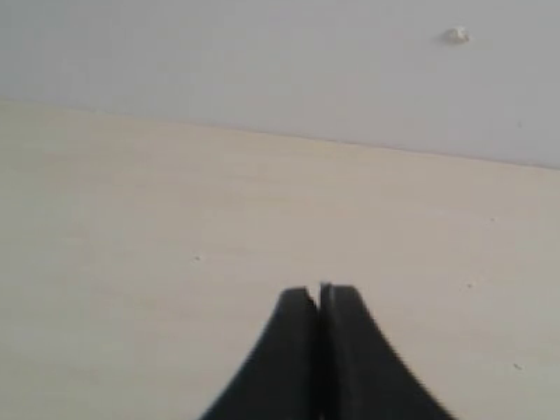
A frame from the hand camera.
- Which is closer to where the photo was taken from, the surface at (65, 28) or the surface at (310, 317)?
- the surface at (310, 317)
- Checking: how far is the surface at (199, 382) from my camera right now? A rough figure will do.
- 403 millimeters
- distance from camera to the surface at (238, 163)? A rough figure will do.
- 637 millimeters
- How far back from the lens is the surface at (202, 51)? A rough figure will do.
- 641 millimeters
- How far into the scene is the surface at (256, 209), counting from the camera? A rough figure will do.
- 568 millimeters
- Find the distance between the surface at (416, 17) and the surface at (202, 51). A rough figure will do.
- 201 millimeters
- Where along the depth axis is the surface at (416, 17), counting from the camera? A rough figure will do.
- 605 millimeters
